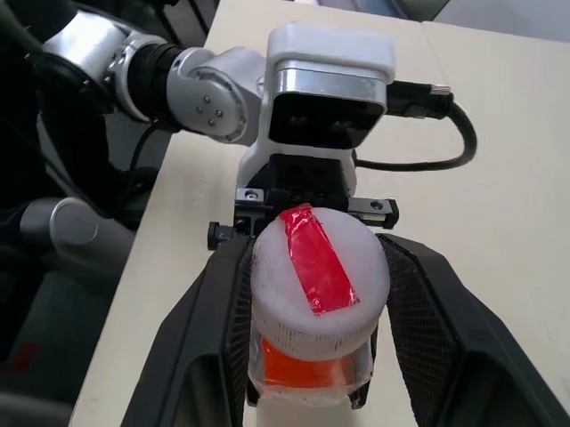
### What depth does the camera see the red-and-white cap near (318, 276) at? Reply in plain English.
The red-and-white cap near (318, 276) has a depth from the camera of 8.7 cm.

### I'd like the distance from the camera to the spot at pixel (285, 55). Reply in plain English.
Seen from the camera, the spot at pixel (285, 55) lies at a depth of 11.8 cm.

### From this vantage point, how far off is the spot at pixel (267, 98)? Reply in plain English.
The spot at pixel (267, 98) sits 13.2 cm from the camera.

